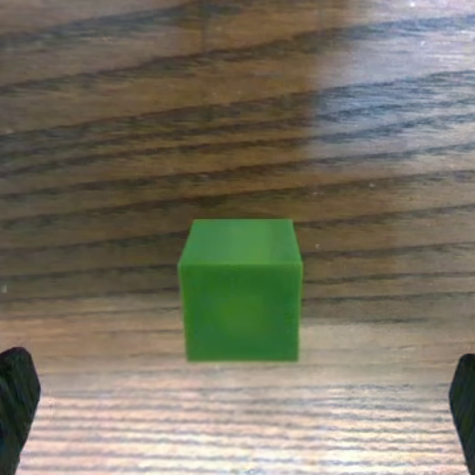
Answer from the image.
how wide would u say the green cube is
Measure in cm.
2.5

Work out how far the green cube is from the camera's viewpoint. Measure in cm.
9.1

